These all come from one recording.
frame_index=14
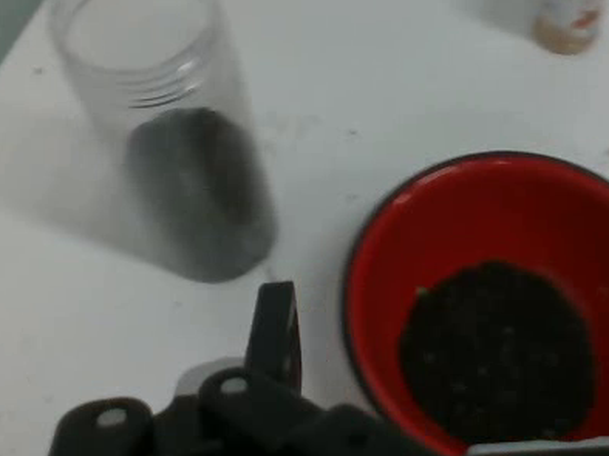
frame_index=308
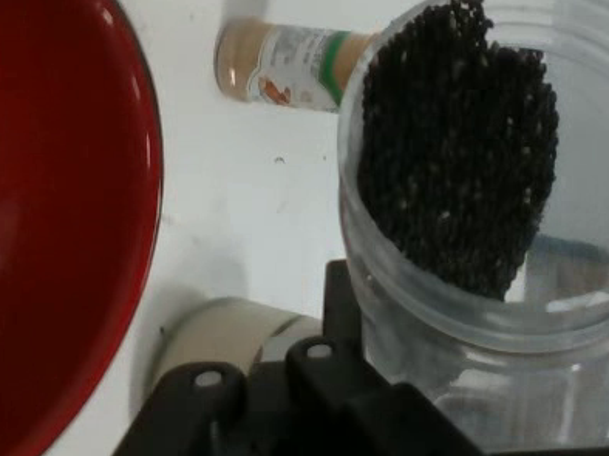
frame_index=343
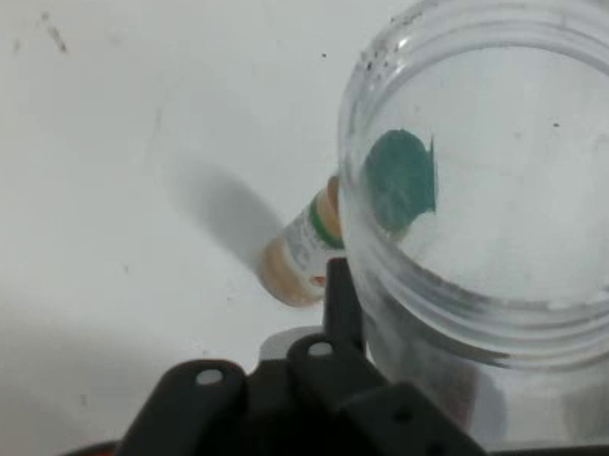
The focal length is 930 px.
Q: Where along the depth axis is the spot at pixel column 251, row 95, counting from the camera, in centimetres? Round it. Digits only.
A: 50
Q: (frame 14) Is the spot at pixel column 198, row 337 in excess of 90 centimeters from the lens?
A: no
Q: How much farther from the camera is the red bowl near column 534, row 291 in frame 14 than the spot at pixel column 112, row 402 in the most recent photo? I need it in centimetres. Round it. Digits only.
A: 7
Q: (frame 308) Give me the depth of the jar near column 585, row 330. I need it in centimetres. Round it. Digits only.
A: 15
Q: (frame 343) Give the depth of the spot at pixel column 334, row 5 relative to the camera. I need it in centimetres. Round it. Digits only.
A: 57
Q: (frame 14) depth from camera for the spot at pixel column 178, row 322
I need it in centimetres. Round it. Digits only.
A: 47
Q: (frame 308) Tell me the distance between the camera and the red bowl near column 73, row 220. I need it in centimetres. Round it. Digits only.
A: 29
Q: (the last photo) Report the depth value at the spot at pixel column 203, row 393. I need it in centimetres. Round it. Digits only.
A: 14
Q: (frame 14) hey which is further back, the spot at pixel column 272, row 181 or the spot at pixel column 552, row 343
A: spot at pixel column 272, row 181
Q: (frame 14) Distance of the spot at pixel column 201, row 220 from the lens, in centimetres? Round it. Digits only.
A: 42
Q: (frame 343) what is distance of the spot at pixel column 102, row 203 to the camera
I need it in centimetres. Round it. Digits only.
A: 42
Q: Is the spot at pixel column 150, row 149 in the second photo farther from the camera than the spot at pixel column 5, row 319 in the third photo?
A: no
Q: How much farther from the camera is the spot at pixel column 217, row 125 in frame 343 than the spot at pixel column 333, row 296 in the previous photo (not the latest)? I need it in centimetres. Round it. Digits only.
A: 30
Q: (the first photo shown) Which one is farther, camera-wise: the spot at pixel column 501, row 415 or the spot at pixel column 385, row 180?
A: spot at pixel column 385, row 180
